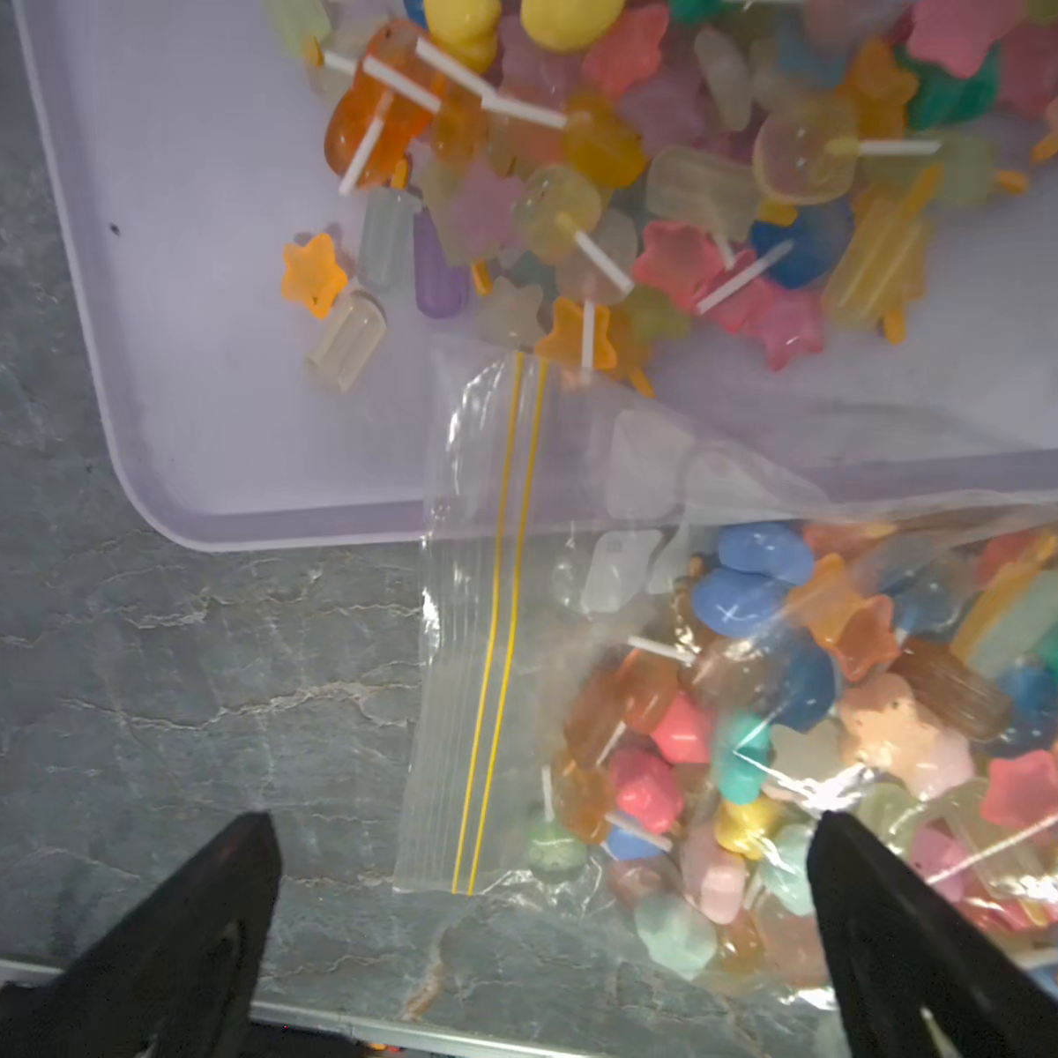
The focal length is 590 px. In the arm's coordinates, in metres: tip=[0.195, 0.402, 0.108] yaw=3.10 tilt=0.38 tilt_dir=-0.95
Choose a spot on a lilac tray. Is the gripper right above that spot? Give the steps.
Lilac tray: pixel (202, 385)
Spot straight below the gripper: (613, 637)
Offset right in the image: about -0.140 m
Offset up in the image: about 0.072 m
Image right, in the arm's axes = (cos(yaw), sin(yaw)) = (cos(3.10), sin(3.10)) = (-0.999, 0.042)
Image up, in the arm's axes = (-sin(yaw), cos(yaw)) = (-0.042, -0.999)
Move = offset right * image right + offset up * image up = -0.140 * (-0.999, 0.042) + 0.072 * (-0.042, -0.999) = (0.137, -0.078) m
Goal = tip + move = (0.195, 0.402) + (0.137, -0.078) = (0.332, 0.324) m
Distance to move = sqrt(0.137^2 + (-0.078)^2) = 0.158 m
Lined up (within 0.02 m)? 0.158 >= 0.02, so no
